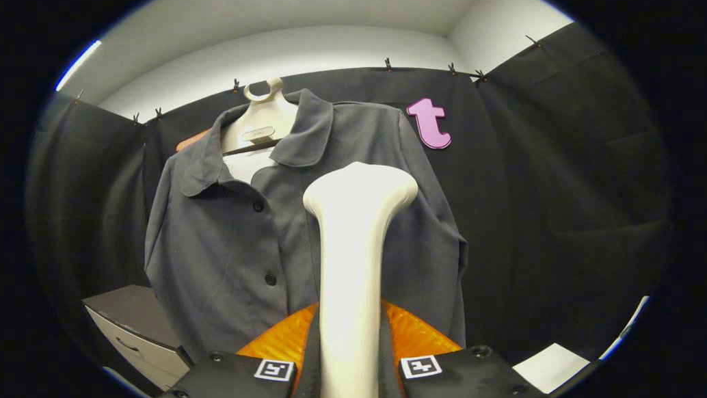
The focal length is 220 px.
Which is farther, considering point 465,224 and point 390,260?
point 465,224

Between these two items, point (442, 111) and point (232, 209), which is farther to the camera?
point (442, 111)

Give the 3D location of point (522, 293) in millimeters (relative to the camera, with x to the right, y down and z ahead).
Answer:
(807, 500, 709)

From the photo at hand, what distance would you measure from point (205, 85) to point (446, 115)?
1462mm

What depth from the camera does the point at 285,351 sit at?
7.2 centimetres

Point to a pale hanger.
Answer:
(262, 121)

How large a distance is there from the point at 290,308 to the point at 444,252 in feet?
0.623

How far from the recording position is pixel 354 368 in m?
0.074

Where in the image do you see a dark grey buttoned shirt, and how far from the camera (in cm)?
(234,243), 23.3 cm

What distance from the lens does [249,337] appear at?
205mm

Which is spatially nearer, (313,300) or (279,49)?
(313,300)

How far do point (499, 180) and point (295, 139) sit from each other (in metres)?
0.985

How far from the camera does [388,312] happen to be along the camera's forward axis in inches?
4.49

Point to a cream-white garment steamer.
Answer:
(352, 278)

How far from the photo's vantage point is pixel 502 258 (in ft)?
2.718

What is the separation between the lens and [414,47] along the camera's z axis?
48.40 inches

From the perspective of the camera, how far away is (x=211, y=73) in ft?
3.299

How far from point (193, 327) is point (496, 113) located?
1.417 meters

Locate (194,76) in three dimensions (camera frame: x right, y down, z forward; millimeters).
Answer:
(-1121, -1018, 990)

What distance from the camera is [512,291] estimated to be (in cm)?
75.6

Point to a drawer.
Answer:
(135, 329)
